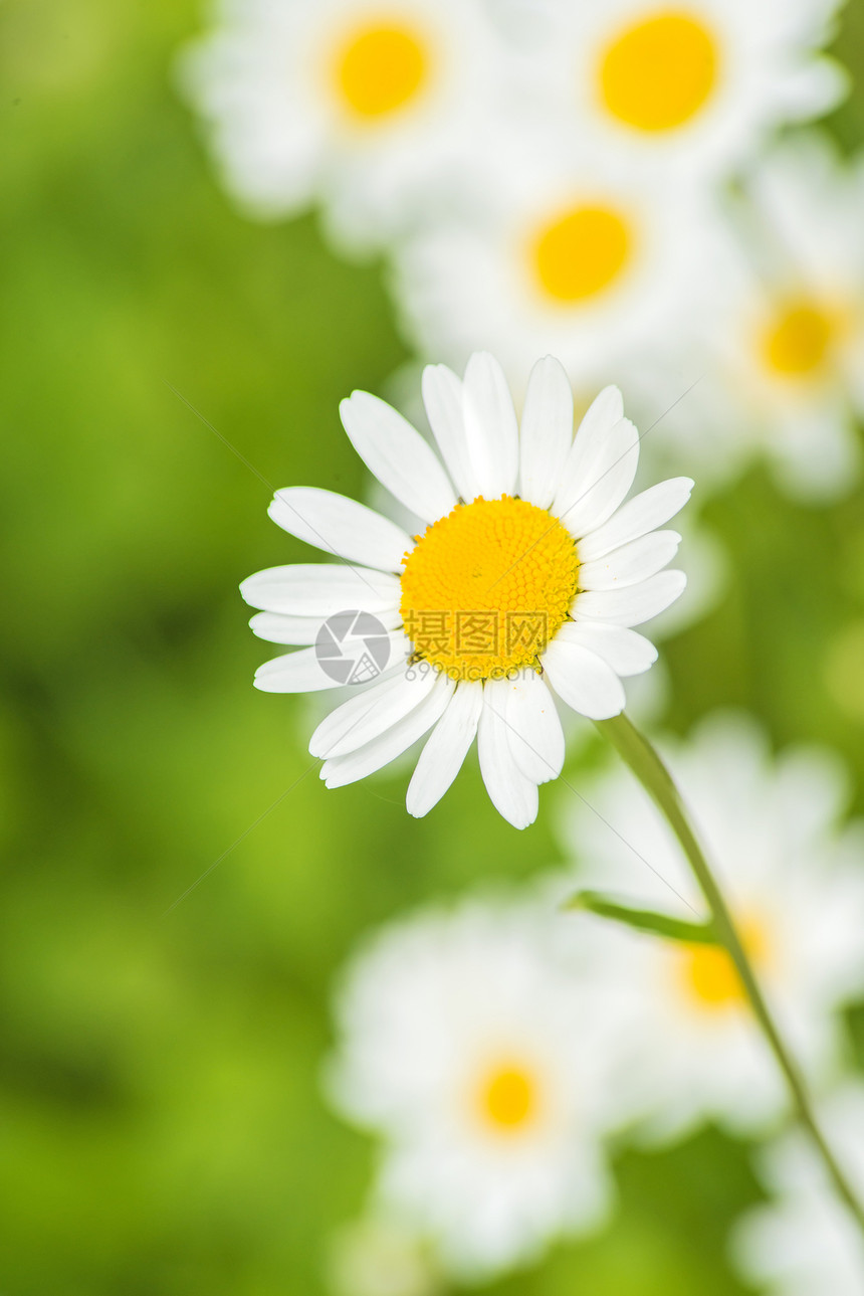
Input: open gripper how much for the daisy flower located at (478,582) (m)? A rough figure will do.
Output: 0.04 meters
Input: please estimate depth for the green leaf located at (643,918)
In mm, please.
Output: 161 millimeters
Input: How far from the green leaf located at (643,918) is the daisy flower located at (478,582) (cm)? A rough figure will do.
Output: 4 centimeters
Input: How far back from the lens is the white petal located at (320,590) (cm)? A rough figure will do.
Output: 15 centimeters
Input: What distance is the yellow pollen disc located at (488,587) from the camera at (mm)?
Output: 143 millimeters
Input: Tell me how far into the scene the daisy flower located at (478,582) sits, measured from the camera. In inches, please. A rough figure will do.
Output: 6 inches
